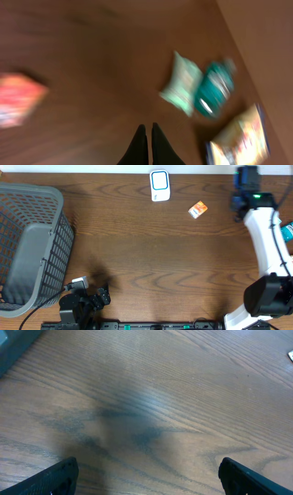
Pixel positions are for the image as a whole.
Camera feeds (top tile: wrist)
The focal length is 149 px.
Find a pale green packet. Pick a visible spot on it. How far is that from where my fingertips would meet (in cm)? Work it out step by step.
Where the fingertips would meet: pixel (144, 136), depth ≈ 9.5 cm
Pale green packet: pixel (183, 89), depth ≈ 34.2 cm
Forward = object depth - fingertip depth = 34.2 - 9.5 = 24.7 cm
Right of the fingertips ≈ 8.9 cm
Down from the fingertips ≈ -1.7 cm
Total distance = √(forward² + right² + down²) = √(24.7² + 8.9² + (-1.7)²) = 26.3 cm
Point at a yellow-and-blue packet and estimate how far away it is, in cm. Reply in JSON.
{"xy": [240, 137], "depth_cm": 35.8}
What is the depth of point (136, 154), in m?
0.063
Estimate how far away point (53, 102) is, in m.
0.272
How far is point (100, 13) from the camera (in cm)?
34.3
